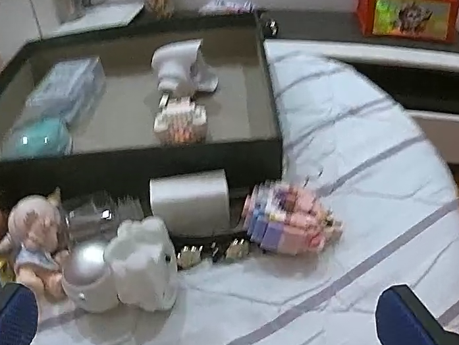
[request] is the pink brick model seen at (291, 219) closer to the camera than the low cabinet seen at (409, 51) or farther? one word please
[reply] closer
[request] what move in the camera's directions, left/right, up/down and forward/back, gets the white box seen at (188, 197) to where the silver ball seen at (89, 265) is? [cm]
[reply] 5.5 centimetres to the left, 3.7 centimetres down, 3.1 centimetres back
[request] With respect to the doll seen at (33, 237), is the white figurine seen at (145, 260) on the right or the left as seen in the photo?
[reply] right
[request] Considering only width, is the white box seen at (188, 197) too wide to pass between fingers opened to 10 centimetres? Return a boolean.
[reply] false
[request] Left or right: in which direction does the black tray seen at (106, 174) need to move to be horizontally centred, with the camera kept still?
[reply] right
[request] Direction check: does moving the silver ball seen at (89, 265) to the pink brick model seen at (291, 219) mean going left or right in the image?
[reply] right
